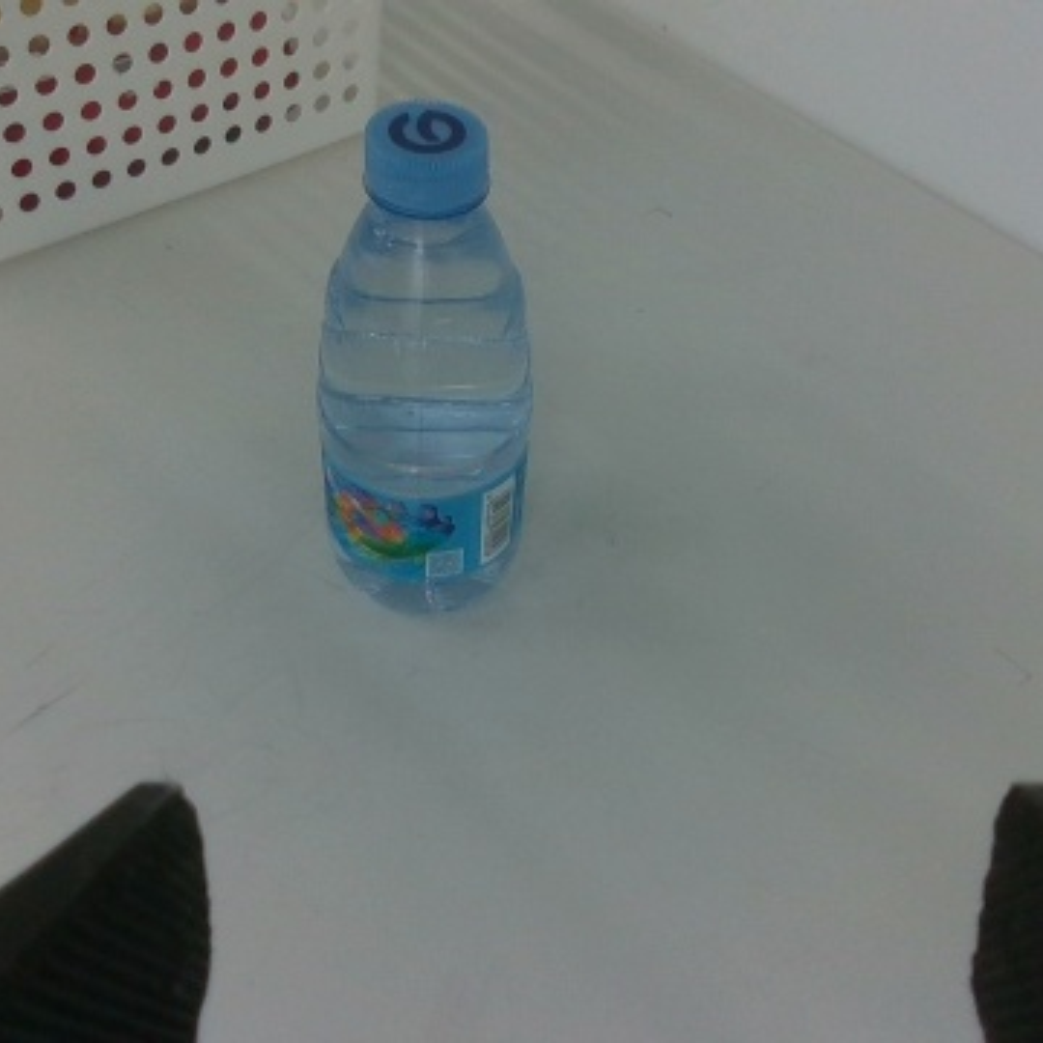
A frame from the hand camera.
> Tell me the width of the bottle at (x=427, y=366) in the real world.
About 2.3 inches.
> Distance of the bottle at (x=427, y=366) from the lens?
About 13.9 inches.
